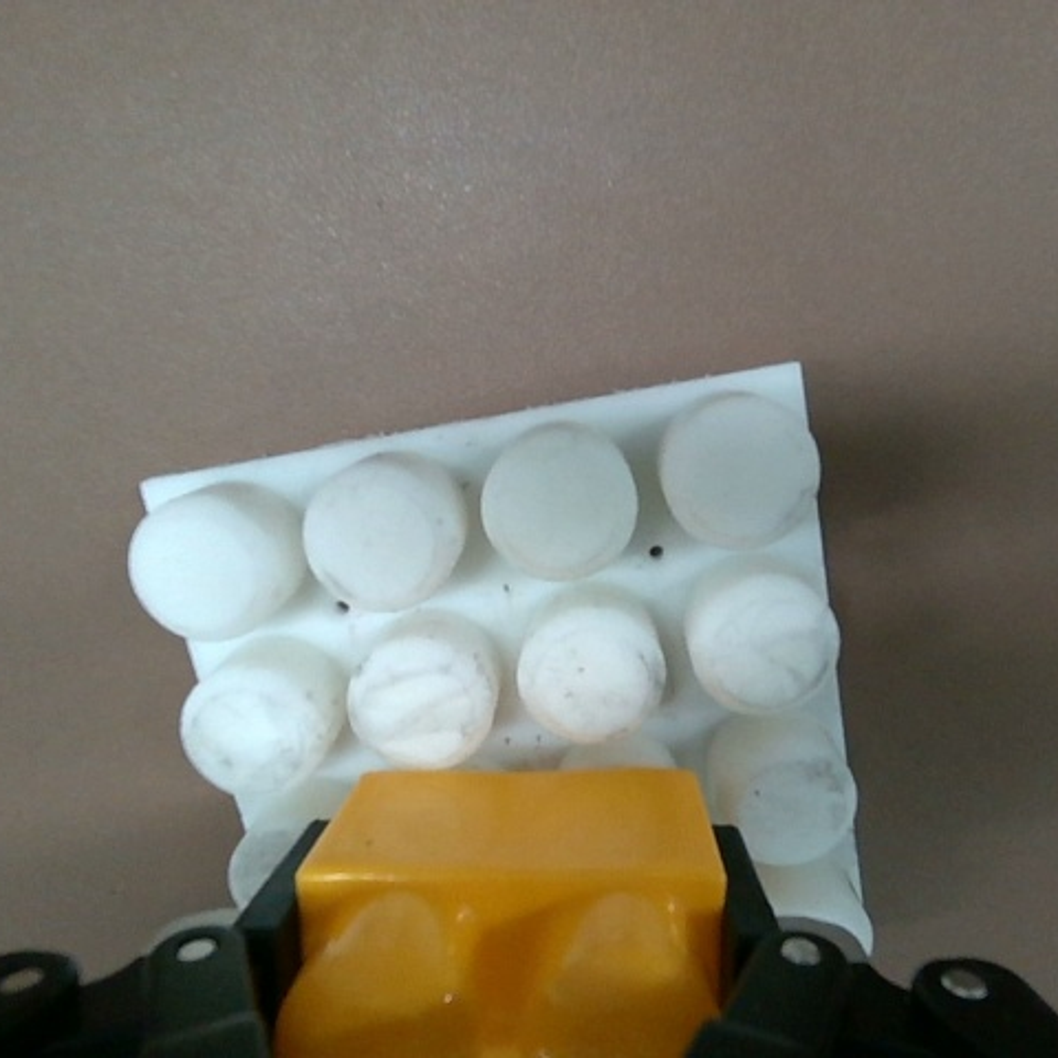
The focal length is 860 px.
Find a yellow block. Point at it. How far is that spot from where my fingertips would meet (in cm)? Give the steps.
Where the fingertips would meet: pixel (523, 861), depth ≈ 16.4 cm
Yellow block: pixel (534, 913), depth ≈ 11.4 cm
Ahead = object depth - fingertip depth = 11.4 - 16.4 = -5.0 cm
Right of the fingertips ≈ 0.5 cm
Down from the fingertips ≈ -1.2 cm
Distance = √(ahead² + right² + down²) = √((-5.0)² + 0.5² + (-1.2)²) = 5.2 cm
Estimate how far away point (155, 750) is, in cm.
18.0
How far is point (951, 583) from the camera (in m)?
0.171
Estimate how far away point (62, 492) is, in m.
0.166
